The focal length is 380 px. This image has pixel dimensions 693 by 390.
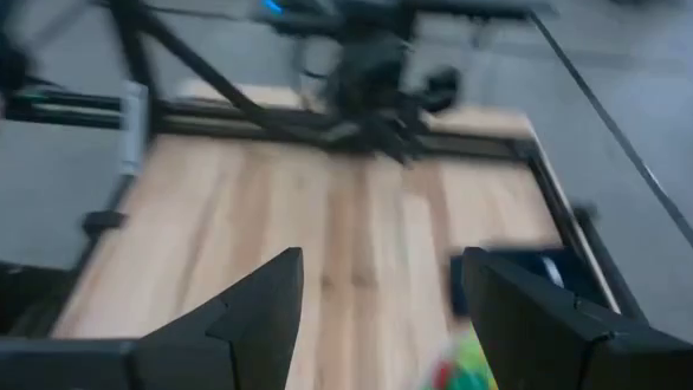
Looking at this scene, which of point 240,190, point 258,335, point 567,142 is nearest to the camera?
point 258,335

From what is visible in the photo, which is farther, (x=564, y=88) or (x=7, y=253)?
(x=564, y=88)

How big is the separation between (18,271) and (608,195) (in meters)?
2.477

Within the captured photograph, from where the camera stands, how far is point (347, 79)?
0.435m

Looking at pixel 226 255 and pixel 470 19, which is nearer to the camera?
pixel 226 255

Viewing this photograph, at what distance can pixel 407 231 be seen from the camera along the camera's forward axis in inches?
24.66

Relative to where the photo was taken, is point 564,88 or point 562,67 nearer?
point 564,88

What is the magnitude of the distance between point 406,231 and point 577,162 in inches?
82.85

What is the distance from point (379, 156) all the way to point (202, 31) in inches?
97.81

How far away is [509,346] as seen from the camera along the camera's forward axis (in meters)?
0.081

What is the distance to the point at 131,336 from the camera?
0.469 meters

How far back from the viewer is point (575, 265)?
56.1 cm

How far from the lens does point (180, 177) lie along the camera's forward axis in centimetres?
65.0

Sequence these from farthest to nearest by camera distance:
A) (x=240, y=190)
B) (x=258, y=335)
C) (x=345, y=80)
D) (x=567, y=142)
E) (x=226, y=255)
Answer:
(x=567, y=142), (x=240, y=190), (x=226, y=255), (x=345, y=80), (x=258, y=335)

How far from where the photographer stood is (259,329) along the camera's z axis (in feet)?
0.226

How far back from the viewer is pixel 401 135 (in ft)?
1.453

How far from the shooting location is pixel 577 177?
2180 millimetres

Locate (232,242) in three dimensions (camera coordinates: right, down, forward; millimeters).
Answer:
(-171, 72, 576)

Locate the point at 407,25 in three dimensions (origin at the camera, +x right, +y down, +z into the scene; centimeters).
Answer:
(15.7, -43.9, 99.4)

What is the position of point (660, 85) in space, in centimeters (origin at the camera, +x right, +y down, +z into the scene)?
(242.6, -84.6, 293.9)

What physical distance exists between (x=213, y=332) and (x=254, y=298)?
13mm

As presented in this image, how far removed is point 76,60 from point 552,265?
8.796 feet
